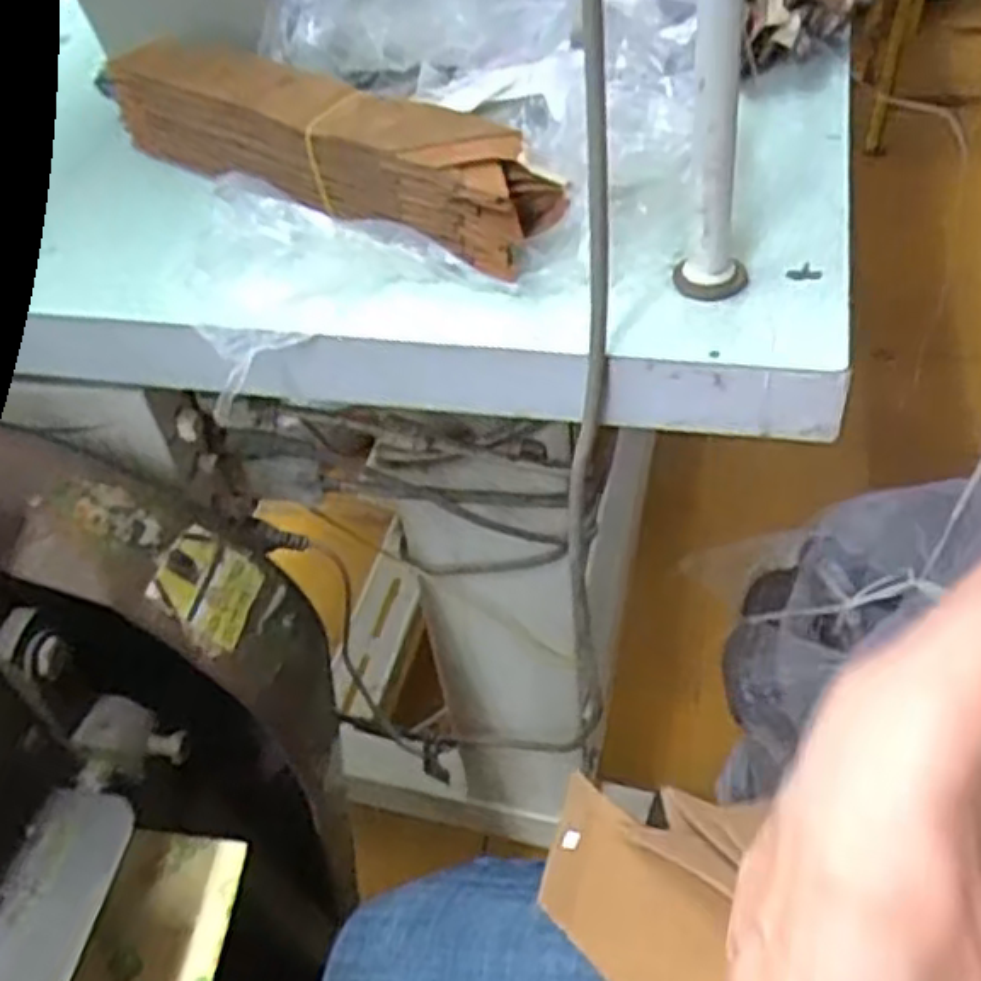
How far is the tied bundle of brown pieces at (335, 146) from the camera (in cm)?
47.9
